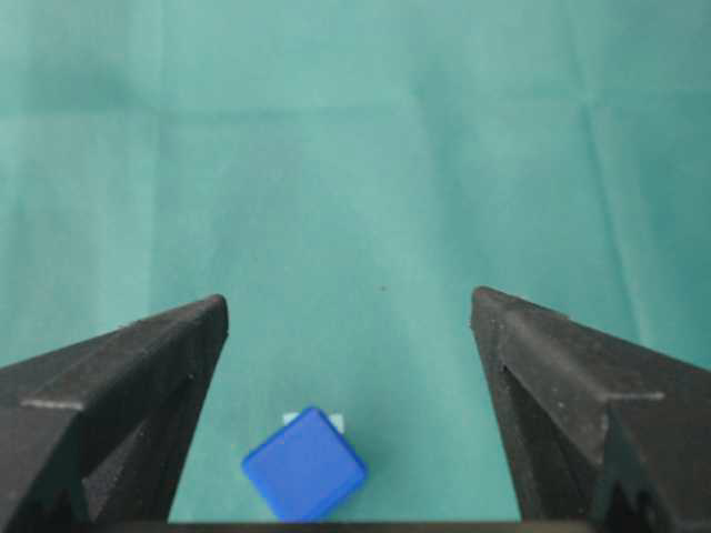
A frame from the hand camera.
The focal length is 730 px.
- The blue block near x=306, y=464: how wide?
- 3.7 centimeters wide.
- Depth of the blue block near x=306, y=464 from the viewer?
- It's about 27.6 centimeters away.
